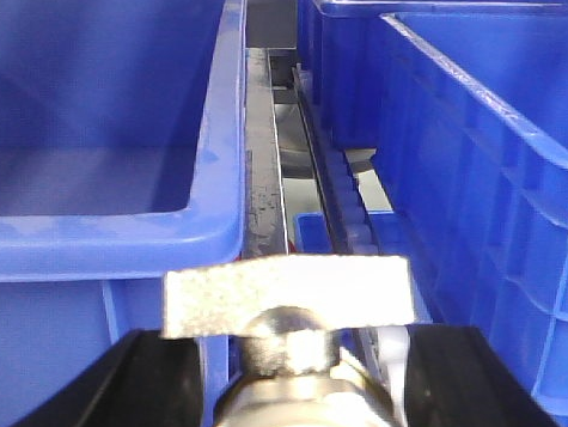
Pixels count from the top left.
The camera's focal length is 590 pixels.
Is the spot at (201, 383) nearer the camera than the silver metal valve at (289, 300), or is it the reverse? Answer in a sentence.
Measured from the camera, the closer of the spot at (201, 383) and the silver metal valve at (289, 300) is the silver metal valve at (289, 300).

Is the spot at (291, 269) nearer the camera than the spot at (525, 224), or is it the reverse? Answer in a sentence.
Measured from the camera, the closer of the spot at (291, 269) and the spot at (525, 224) is the spot at (291, 269).

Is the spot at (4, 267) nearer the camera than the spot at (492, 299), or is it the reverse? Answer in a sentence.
Measured from the camera, the closer of the spot at (4, 267) and the spot at (492, 299) is the spot at (4, 267).

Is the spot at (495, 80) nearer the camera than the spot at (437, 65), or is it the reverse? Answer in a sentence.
Measured from the camera, the closer of the spot at (495, 80) and the spot at (437, 65) is the spot at (437, 65).

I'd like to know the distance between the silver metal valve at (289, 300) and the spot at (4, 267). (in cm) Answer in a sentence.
Taking depth into account, the silver metal valve at (289, 300) and the spot at (4, 267) are 12.3 cm apart.

